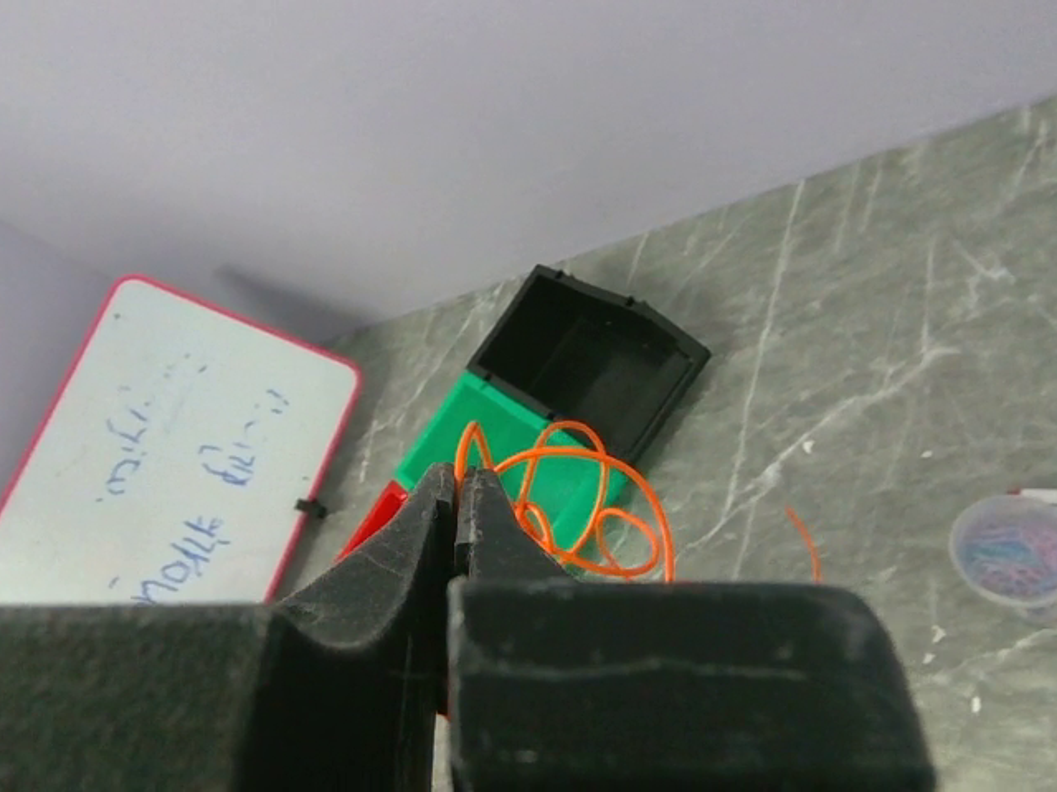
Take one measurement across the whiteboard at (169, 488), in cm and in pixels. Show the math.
Physical size ≈ 29.9 cm
Edge pixels: (37, 433), (294, 541)
Size in the image = √((294 − 37)² + (541 − 433)²) = 279 px
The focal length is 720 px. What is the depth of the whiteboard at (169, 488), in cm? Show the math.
Depth = focal length × physical size / size in the image = 720 × 29.9 / 279 = 77.2 cm
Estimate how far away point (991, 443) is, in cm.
45.3
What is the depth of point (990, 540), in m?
0.389
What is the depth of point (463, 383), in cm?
66.5
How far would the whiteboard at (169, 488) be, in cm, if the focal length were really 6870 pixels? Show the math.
Depth = focal length × physical size / size in the image = 6870 × 29.9 / 279 = 736.2 cm
